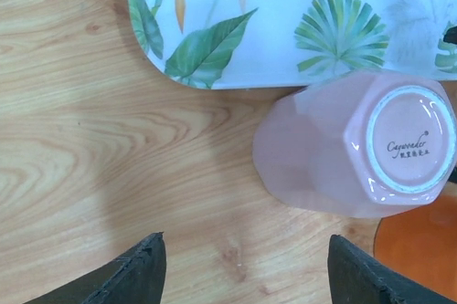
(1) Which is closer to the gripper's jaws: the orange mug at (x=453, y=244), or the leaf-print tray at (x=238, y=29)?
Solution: The orange mug is nearer.
